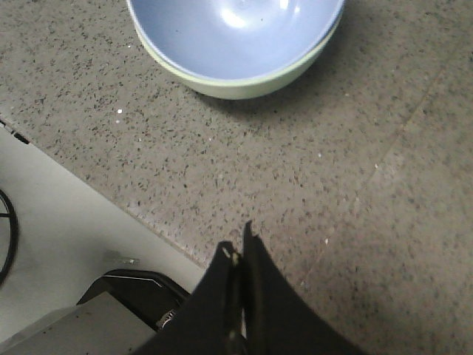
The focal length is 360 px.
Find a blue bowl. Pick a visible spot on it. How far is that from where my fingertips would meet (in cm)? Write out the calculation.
Where the fingertips would meet: pixel (241, 268), depth ≈ 11.7 cm
Blue bowl: pixel (214, 40), depth ≈ 25.9 cm
Ahead = object depth - fingertip depth = 25.9 - 11.7 = 14.2 cm
Right of the fingertips ≈ -1.8 cm
Down from the fingertips ≈ -12.4 cm
Straight-line distance = √(ahead² + right² + down²) = √(14.2² + (-1.8)² + (-12.4)²) = 18.9 cm
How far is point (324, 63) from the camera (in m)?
0.262
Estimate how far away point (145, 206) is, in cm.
24.6
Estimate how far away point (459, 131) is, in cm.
23.7
